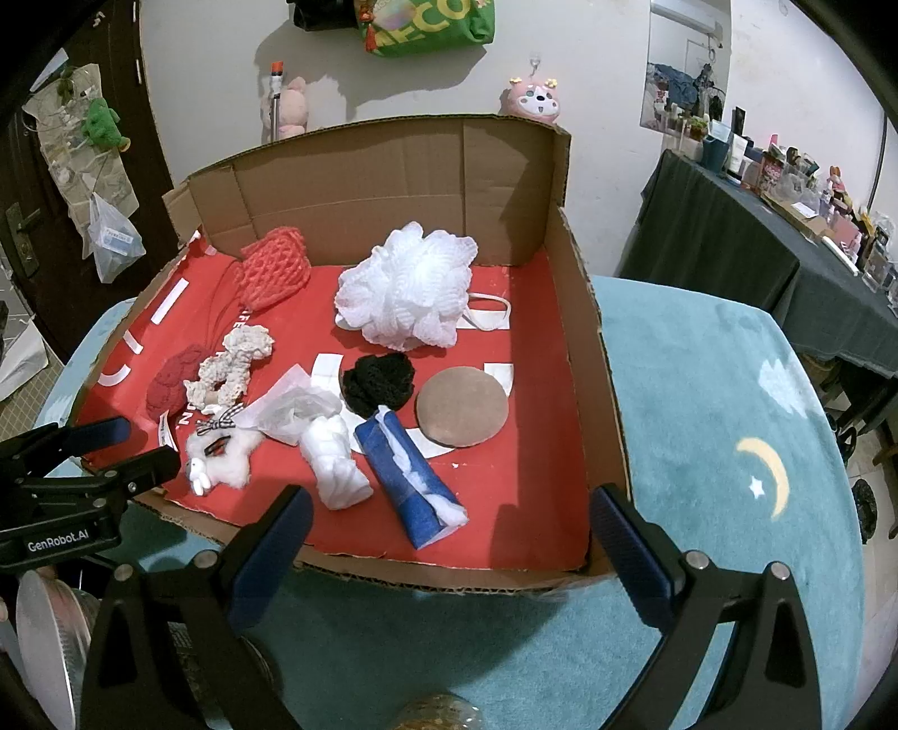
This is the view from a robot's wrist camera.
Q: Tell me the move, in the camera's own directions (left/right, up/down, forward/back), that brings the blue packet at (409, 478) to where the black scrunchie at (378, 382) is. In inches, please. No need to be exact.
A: left by 1 / up by 2 / forward by 1
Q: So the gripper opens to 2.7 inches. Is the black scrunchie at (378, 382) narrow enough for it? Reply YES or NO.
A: YES
